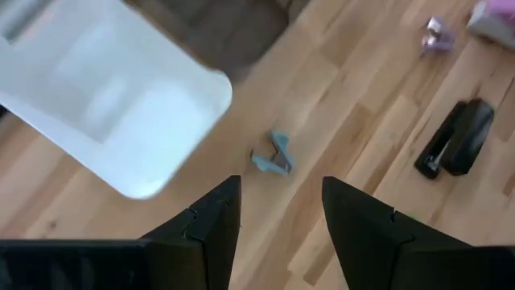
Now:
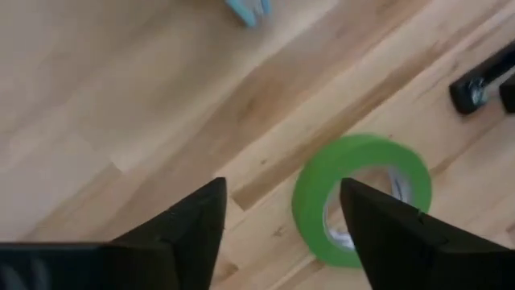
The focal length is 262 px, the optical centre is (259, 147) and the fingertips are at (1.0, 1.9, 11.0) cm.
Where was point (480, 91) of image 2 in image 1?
[433, 163]
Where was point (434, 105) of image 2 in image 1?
[409, 178]
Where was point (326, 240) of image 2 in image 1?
out of view
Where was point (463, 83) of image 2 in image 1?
[421, 161]
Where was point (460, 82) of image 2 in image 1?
[419, 160]
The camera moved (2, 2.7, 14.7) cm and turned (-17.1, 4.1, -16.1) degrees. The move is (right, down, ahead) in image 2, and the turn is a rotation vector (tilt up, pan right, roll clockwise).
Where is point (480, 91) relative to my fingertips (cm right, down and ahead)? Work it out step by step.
Match in image 1: (433, 163)
Lens distortion: small
Without the rotation = (433, 163) rotated by (17.1, -4.1, 16.1) degrees = (407, 130)
Shift in x = 407 - 480 = -73 px
Pixels from centre = 407 - 259 = 148 px
Depth = (focal length * move right - pixels from centre * move ahead) / shift = (262 * 2 - 148 * 14.7) / (-73) = (524 - 2175.6) / (-73) = -1651.6 / (-73) = 22.6 cm
Right of the camera: about 19.4 cm
Down from the camera: about -4.9 cm
Offset = (right, down, depth) - fingertips = (19.4, -4.9, 22.6) - (1.0, 1.9, 11.0) = (18.4, -6.8, 11.6) cm
Is that point where the fingertips would close? no
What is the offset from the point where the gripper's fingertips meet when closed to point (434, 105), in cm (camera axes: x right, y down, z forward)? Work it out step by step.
Match in image 1: (409, 178)
Lens distortion: small
Without the rotation = (409, 178) rotated by (17.1, -4.1, 16.1) degrees = (381, 137)
Shift in x = 381 - 434 = -53 px
Pixels from centre = 381 - 259 = 122 px
Depth = (focal length * move right - pixels from centre * move ahead) / shift = (262 * 2 - 122 * 14.7) / (-53) = (524 - 1793.4) / (-53) = -1269.4 / (-53) = 24.0 cm
Right of the camera: about 16.3 cm
Down from the camera: about -3.9 cm
Offset = (right, down, depth) - fingertips = (16.3, -3.9, 24.0) - (1.0, 1.9, 11.0) = (15.3, -5.8, 13.0) cm
Is that point where the fingertips would close? no
